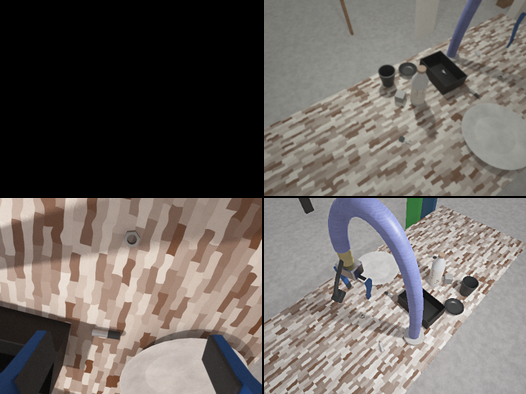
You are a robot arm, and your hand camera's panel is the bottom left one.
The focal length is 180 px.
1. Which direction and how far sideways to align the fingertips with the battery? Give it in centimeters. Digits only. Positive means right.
-4.5
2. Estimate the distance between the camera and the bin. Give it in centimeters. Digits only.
27.6
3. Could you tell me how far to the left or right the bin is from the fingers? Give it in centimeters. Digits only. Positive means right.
-16.7
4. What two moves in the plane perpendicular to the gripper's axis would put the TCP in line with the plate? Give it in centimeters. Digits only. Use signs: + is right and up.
(8.0, -24.0)
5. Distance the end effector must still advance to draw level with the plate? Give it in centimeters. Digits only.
17.9
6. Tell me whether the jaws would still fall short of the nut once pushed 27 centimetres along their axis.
No.
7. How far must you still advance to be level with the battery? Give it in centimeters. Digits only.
16.7
